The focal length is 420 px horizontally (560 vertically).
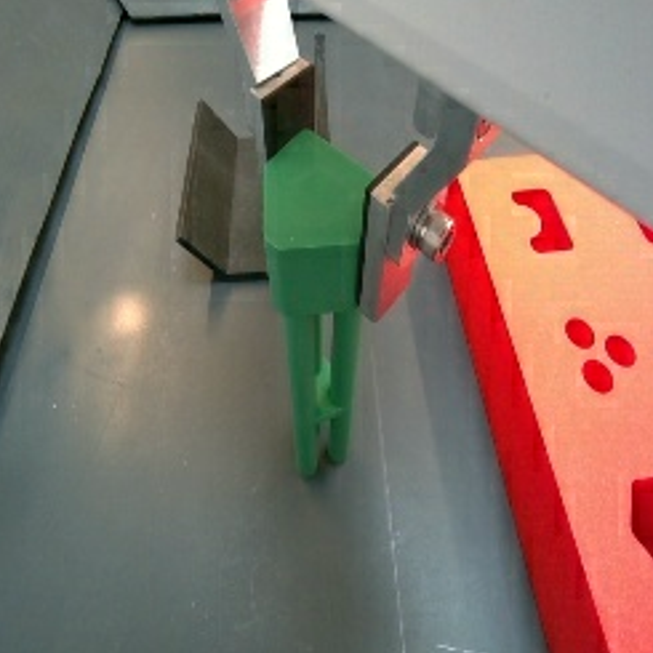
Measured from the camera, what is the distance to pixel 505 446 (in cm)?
23.8

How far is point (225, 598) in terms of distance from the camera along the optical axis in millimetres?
213

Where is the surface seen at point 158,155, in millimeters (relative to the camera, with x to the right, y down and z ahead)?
(-150, -115, 365)

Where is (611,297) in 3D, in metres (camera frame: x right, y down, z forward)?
(0.160, -0.012, 0.237)

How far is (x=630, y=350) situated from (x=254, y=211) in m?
0.253

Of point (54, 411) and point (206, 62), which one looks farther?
point (206, 62)

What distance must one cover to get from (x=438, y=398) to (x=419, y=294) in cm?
6.2

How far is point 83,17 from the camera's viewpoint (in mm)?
419

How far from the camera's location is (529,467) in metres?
0.213

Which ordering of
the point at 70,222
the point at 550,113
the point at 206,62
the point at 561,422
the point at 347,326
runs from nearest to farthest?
1. the point at 550,113
2. the point at 347,326
3. the point at 561,422
4. the point at 70,222
5. the point at 206,62

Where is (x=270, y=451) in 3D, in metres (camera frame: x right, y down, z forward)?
(-0.033, 0.056, 0.248)

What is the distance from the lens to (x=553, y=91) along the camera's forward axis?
6.2cm

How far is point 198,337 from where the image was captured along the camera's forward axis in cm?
28.3

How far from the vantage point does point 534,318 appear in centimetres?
23.0

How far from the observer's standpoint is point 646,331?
22.7 centimetres

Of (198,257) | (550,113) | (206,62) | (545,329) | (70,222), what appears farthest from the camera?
(206,62)

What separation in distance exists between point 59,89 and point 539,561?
0.458 metres

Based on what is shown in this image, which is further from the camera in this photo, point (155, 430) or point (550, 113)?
point (155, 430)

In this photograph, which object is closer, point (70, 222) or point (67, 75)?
point (70, 222)

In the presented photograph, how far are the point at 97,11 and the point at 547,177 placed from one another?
0.462m

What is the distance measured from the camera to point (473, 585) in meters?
0.218

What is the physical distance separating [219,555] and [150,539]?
40 mm

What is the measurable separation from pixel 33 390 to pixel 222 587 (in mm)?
161
